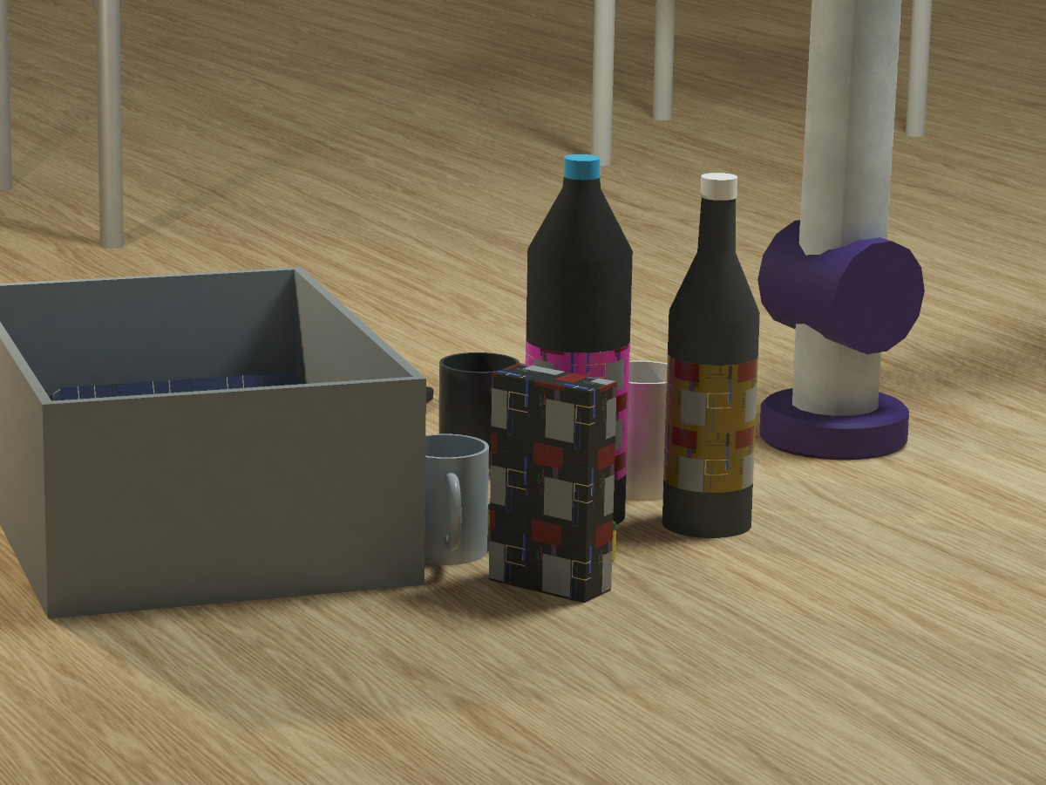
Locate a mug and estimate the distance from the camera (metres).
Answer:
(456, 499), 2.353 metres

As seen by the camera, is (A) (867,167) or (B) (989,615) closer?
(B) (989,615)

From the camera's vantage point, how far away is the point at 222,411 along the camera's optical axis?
7.425 feet

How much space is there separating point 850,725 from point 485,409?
26.11 inches

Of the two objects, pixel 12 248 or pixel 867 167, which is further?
pixel 12 248

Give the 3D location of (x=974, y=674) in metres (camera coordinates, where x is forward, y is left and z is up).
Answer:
(2.181, -0.333, -0.208)

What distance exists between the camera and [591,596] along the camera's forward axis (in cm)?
232.4

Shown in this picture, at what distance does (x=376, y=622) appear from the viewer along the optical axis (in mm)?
2268

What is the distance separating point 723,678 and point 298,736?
0.327 metres

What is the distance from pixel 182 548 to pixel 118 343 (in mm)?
398

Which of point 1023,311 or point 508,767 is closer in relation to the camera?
point 508,767

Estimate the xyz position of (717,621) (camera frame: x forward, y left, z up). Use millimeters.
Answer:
(2283, -150, -177)

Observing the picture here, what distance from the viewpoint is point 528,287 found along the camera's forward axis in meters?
2.474

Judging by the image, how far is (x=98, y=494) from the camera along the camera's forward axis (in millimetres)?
2249

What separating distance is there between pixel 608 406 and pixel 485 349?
79.0 centimetres

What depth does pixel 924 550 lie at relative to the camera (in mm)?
2460

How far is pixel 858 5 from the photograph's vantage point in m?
2.629

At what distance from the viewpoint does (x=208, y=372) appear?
2664mm
